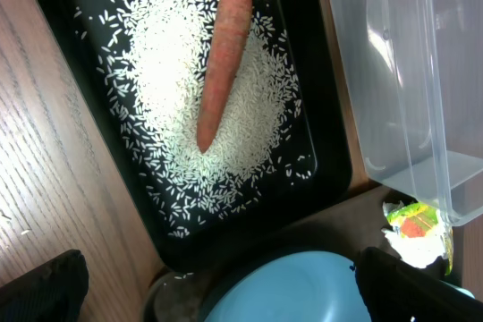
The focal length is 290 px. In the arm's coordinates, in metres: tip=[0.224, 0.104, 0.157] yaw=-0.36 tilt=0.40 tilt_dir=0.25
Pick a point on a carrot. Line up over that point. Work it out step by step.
Carrot: pixel (232, 25)
Going straight down, the gripper lands at: (155, 157)
Gap right in the picture ≈ 0.056 m
Gap up in the picture ≈ 0.103 m
Picture right, in the arm's axes = (cos(yaw), sin(yaw)) = (cos(-0.36), sin(-0.36)) = (0.936, -0.352)
Picture up, in the arm's axes = (-sin(yaw), cos(yaw)) = (0.352, 0.936)
Move = gap right · picture right + gap up · picture up = 0.056 · (0.936, -0.352) + 0.103 · (0.352, 0.936) = (0.089, 0.077) m
New position = tip + move = (0.224, 0.104) + (0.089, 0.077) = (0.313, 0.181) m
Length of the move = √(0.089² + 0.077²) = 0.118 m
Already lined up (within 0.02 m)? 0.118 ≥ 0.02, so no
